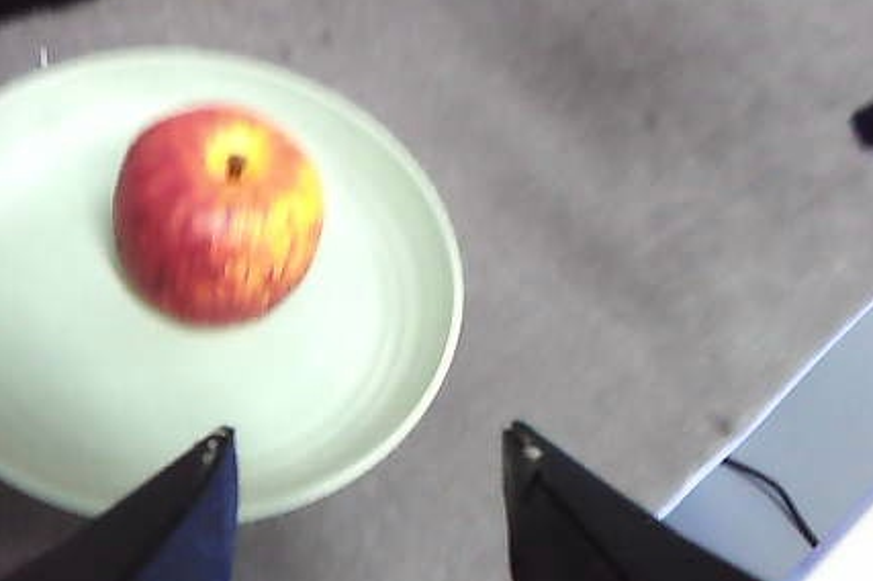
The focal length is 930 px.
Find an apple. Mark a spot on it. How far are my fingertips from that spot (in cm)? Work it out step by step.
Where the fingertips would meet: at (370, 456), depth ≈ 13.3 cm
Apple: at (217, 211), depth ≈ 30.4 cm
Forward = object depth − fingertip depth = 30.4 − 13.3 = 17.1 cm
Right of the fingertips ≈ -5.0 cm
Down from the fingertips ≈ -4.6 cm
Straight-line distance = √(forward² + right² + down²) = √(17.1² + (-5.0)² + (-4.6)²) = 18.4 cm
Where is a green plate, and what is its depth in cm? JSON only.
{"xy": [72, 389], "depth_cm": 31.5}
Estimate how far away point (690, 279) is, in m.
0.41
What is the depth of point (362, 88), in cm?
43.3
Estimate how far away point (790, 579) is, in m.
0.35
